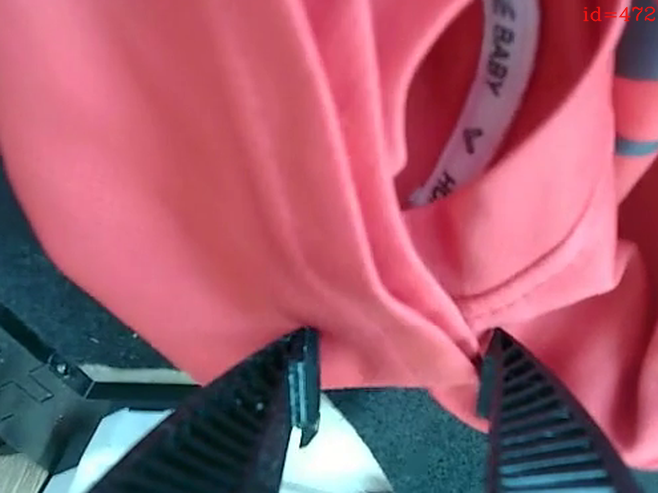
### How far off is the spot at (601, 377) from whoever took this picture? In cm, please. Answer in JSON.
{"value_cm": 13.1}

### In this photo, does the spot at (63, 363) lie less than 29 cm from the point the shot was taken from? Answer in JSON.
{"value": true}

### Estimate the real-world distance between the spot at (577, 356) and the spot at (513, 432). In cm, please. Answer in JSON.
{"value_cm": 4.9}

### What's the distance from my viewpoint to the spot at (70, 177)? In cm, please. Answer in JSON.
{"value_cm": 13.1}

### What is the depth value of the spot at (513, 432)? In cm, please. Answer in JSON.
{"value_cm": 9.3}

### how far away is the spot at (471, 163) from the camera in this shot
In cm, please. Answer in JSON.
{"value_cm": 11.7}

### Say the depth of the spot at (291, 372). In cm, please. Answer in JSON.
{"value_cm": 11.8}

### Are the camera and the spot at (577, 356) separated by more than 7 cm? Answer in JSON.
{"value": true}

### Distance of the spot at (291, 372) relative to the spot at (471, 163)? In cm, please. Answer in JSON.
{"value_cm": 5.4}

